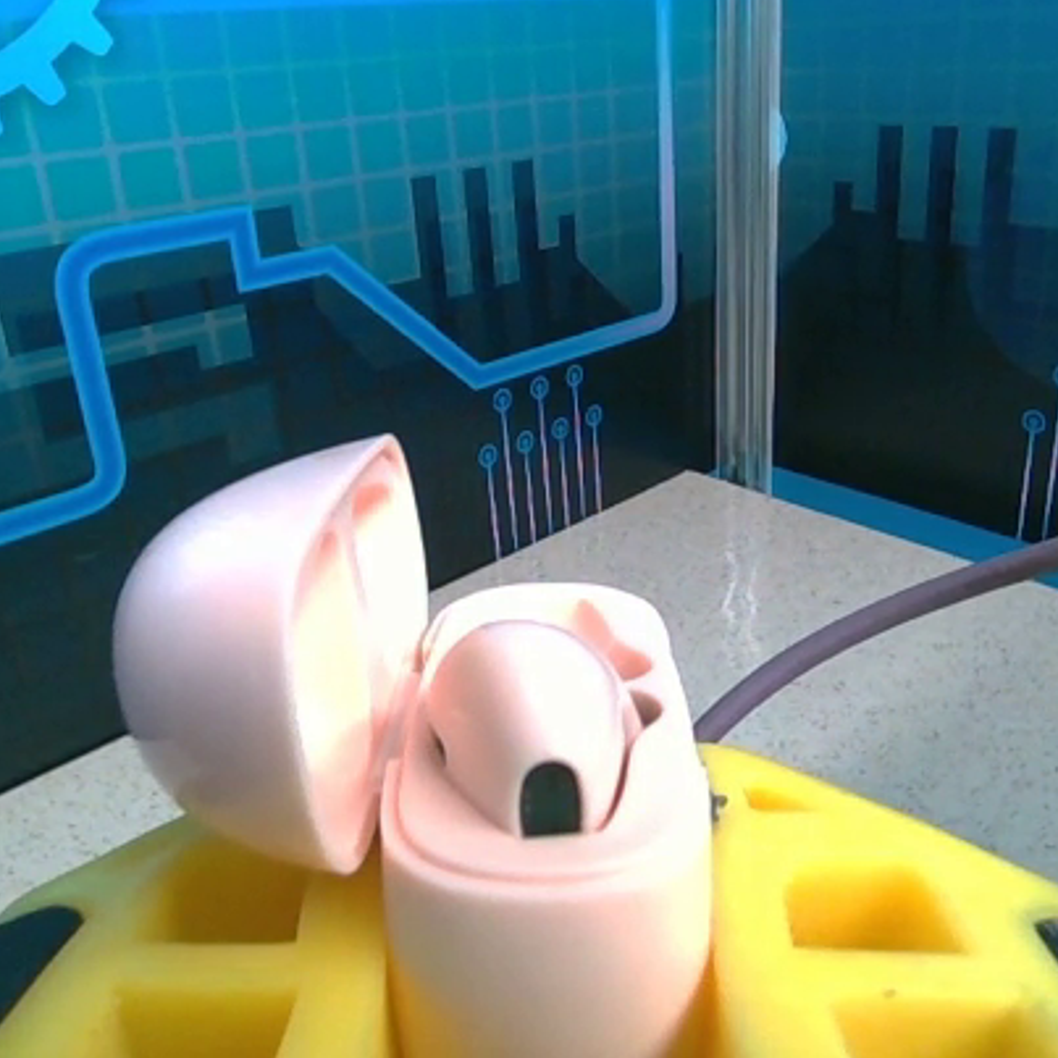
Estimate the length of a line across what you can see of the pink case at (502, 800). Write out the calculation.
Physical size ~ 4.3 cm
Edges: (221, 492), (692, 1008)
Apparent size = sqrt((692 - 221)**2 + (1008 - 492)**2) = 699 px
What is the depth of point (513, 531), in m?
0.801
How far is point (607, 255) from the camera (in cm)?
80.6
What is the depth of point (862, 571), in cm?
74.2
